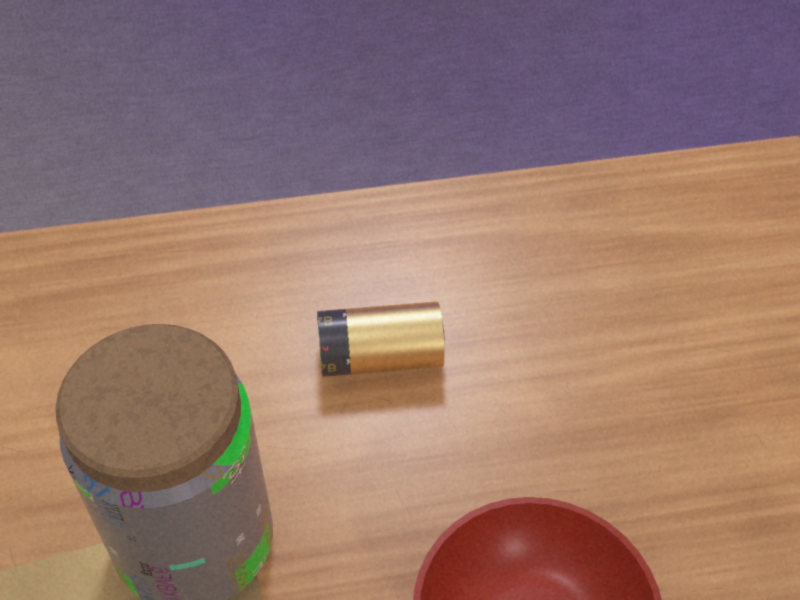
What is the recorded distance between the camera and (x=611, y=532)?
48.6cm

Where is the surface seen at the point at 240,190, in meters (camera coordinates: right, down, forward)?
(-0.261, -0.179, 1.843)

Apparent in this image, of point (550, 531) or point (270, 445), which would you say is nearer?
point (550, 531)

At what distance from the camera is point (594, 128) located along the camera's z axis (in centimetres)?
193.2

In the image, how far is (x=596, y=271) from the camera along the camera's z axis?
611mm

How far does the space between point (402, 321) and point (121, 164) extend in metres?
1.43

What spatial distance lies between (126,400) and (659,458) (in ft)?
0.86

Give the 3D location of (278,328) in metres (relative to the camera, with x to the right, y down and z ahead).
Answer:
(-0.063, 0.015, 0.588)

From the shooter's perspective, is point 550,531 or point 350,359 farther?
point 350,359

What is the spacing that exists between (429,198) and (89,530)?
0.26m

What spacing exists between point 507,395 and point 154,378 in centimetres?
20.4

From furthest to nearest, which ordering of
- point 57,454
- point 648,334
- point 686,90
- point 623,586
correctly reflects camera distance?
point 686,90 → point 648,334 → point 57,454 → point 623,586

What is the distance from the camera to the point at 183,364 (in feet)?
1.39

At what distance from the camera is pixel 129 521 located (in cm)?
42.1

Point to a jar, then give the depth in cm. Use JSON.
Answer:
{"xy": [167, 462], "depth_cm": 40.0}

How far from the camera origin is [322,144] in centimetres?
190.7

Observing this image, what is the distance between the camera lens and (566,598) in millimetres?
495

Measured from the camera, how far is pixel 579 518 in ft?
1.62
